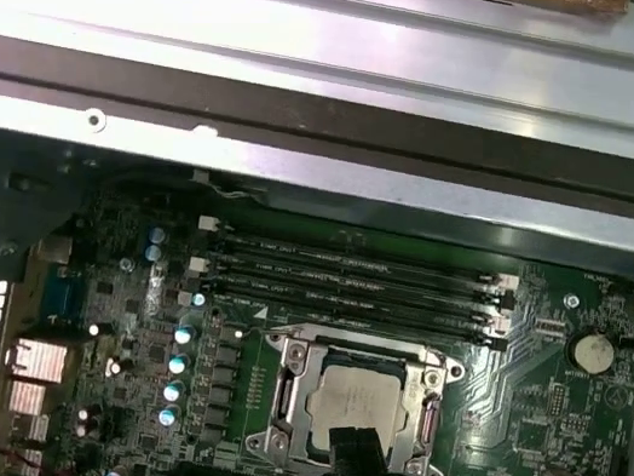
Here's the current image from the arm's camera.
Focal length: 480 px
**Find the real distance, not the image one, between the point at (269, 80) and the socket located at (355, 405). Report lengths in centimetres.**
around 18.4 centimetres

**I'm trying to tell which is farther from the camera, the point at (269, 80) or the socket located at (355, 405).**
the point at (269, 80)

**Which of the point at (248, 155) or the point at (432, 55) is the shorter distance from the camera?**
the point at (248, 155)

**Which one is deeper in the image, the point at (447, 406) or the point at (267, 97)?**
the point at (447, 406)

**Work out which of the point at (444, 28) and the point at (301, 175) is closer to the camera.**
the point at (301, 175)

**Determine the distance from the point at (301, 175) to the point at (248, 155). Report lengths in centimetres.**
around 1.1 centimetres

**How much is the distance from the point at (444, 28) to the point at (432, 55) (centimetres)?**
around 1.7 centimetres

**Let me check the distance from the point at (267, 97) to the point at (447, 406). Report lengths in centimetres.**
around 19.8 centimetres

